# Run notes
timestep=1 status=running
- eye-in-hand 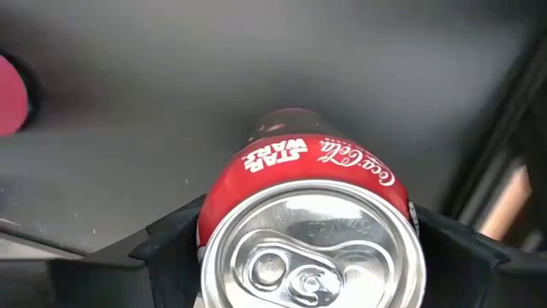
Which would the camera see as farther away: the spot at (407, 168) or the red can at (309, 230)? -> the spot at (407, 168)
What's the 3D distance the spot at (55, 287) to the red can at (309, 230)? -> 5.5 cm
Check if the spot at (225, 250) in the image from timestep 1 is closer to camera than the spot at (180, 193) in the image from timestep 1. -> yes
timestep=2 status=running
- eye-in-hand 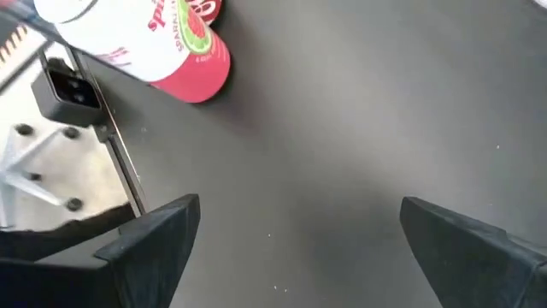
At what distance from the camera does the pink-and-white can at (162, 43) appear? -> 17.1 cm
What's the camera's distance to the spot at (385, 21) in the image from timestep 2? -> 20.9 cm
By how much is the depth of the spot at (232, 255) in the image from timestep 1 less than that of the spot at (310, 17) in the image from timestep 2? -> 15.4 cm
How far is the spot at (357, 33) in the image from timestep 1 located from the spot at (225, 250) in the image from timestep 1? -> 16.9 cm
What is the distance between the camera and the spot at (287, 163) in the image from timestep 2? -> 22.0 cm
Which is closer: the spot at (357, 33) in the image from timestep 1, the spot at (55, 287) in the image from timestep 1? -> the spot at (55, 287) in the image from timestep 1
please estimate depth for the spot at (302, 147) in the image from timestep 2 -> 21.7 cm
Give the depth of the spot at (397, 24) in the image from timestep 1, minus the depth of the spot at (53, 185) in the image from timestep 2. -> -119.2 cm
